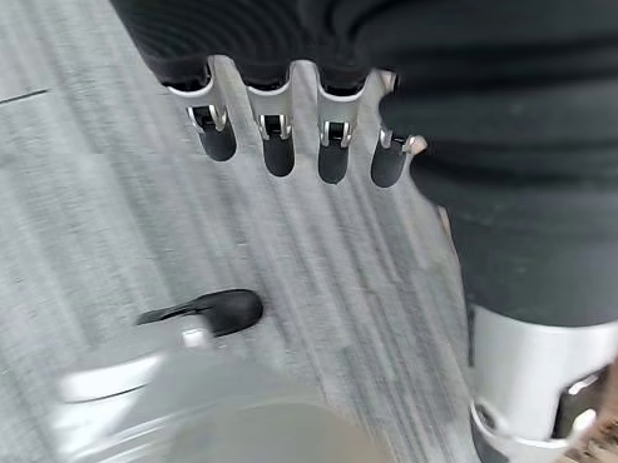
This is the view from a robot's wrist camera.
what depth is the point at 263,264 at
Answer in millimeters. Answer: The depth is 599 millimeters.
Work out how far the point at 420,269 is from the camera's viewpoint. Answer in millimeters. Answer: It's roughly 691 millimeters from the lens.
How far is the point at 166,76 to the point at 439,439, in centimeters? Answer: That's roughly 73.7 centimeters.
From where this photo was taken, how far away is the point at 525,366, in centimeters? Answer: I'd say 6.6 centimeters.
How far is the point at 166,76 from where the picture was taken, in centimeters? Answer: Its depth is about 11.5 centimeters.
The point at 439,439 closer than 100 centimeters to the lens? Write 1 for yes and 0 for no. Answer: 1
